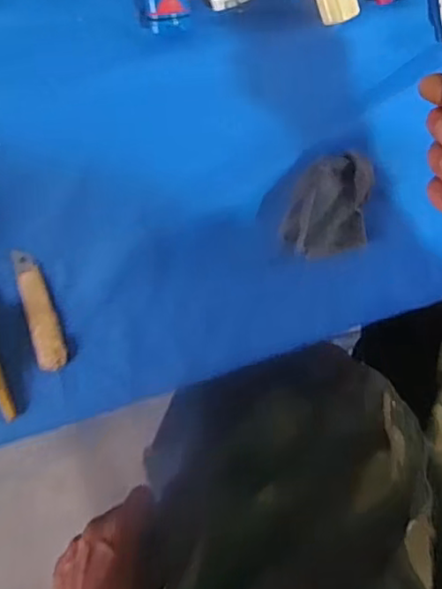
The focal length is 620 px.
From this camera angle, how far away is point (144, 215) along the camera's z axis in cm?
57.0

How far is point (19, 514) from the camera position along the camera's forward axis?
143.0 cm

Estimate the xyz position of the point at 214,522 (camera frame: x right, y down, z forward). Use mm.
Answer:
(0, 161, 525)

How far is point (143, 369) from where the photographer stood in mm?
609

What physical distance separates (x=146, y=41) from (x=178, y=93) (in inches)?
2.11

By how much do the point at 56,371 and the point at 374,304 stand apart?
0.291 meters

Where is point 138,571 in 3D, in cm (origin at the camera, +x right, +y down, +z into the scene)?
(-6.0, 20.9, 58.0)

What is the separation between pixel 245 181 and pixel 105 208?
127mm

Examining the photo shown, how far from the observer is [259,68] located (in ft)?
1.694

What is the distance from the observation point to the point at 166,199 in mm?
566

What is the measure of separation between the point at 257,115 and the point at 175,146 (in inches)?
3.09

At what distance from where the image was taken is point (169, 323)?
0.595 meters

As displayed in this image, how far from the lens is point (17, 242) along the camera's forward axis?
23.13 inches

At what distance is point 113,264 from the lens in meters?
0.587

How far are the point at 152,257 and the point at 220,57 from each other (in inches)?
7.44

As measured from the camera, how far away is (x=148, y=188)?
1.847 feet

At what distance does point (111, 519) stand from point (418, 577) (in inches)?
13.84

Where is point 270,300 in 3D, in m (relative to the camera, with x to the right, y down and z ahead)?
(0.047, 0.000, 0.579)
